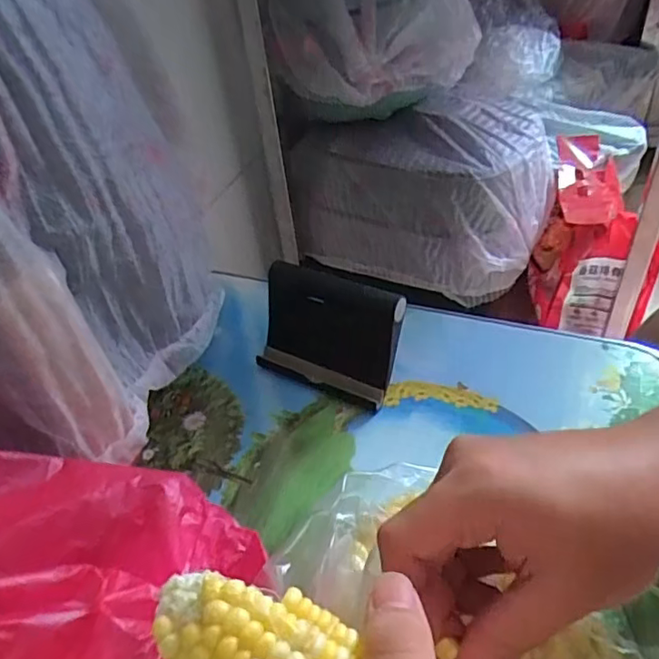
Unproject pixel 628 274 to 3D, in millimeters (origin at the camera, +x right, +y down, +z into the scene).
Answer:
(389, -71, 758)

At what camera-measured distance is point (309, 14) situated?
0.694 m

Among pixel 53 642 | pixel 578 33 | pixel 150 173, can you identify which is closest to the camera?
pixel 53 642

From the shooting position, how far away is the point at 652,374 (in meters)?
0.385

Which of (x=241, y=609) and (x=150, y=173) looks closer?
(x=241, y=609)

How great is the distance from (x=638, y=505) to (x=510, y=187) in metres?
0.595

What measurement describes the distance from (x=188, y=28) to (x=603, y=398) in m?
0.623

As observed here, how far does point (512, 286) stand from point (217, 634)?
74.2 cm

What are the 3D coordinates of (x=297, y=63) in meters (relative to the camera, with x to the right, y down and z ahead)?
(-0.041, -0.338, 0.742)

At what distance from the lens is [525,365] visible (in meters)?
0.406

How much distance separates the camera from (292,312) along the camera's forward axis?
40.7 centimetres

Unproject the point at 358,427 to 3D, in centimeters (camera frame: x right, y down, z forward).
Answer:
(1.8, 6.4, 37.6)

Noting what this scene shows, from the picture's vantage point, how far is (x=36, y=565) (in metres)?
0.242

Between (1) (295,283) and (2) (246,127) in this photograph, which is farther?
(2) (246,127)

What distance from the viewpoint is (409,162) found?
0.749 metres

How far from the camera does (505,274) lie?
80.1 cm

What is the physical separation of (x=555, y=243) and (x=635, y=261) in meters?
0.200

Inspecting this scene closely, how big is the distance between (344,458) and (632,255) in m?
0.553

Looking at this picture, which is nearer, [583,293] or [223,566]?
[223,566]

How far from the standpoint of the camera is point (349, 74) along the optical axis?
71.9cm

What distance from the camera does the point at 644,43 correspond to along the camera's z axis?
4.368ft

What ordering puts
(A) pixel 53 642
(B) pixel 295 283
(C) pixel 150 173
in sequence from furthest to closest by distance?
(B) pixel 295 283 → (C) pixel 150 173 → (A) pixel 53 642

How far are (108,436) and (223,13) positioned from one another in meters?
0.573
